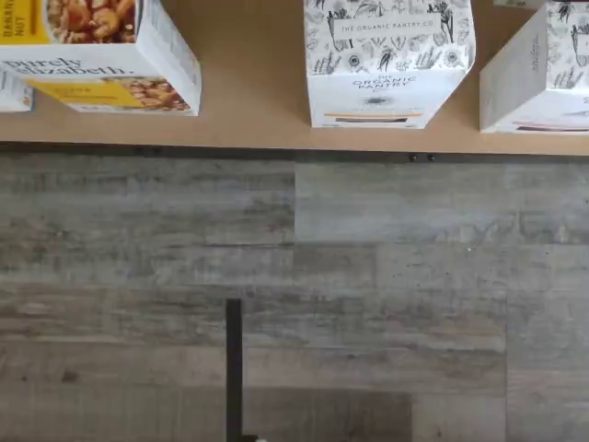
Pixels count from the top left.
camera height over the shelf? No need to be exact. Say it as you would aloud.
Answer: fifty-nine centimetres
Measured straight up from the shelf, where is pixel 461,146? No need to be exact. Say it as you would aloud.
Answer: zero centimetres
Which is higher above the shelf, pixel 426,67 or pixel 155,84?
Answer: pixel 426,67
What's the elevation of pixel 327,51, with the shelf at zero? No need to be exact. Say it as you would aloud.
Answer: eighteen centimetres
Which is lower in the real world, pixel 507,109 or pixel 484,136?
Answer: pixel 484,136
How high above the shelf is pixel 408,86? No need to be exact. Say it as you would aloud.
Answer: fifteen centimetres
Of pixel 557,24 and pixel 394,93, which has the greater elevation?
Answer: pixel 557,24
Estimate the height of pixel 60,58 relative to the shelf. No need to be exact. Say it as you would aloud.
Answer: eighteen centimetres
